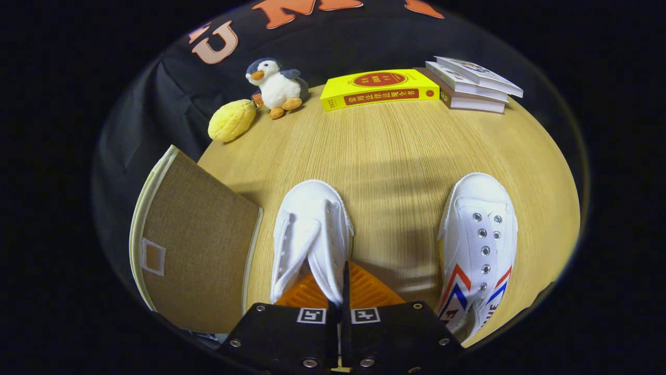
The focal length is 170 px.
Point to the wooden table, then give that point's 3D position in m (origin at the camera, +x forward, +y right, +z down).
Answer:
(395, 151), at (0.228, 0.082, -0.071)

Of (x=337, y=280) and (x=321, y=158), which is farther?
(x=321, y=158)

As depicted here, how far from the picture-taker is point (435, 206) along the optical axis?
171mm

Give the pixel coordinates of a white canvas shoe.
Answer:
(307,218)

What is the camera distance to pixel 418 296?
0.413 ft

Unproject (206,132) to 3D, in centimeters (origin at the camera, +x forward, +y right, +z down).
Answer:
(69.5, -75.5, -40.9)

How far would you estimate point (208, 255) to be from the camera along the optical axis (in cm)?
14.0

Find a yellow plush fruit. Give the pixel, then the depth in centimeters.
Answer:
(231, 121), 36.9 centimeters

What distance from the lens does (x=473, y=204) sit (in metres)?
0.12

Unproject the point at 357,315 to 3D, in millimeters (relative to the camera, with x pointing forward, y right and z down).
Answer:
(62, 9, 67)

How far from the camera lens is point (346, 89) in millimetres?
309

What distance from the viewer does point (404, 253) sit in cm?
15.6

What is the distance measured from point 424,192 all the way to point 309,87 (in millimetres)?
600

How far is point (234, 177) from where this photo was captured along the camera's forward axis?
1.099ft

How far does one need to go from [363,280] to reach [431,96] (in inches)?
15.19

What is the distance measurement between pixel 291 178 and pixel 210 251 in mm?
176

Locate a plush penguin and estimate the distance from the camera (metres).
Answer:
[276,86], 0.334 metres

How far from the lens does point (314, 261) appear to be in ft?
0.37

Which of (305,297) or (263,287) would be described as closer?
(305,297)

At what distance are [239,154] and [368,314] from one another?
454mm

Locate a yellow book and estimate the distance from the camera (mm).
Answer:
(377, 88), 278 mm

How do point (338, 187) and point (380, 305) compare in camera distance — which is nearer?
point (380, 305)

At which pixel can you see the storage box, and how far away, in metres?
(197,245), 0.129 metres
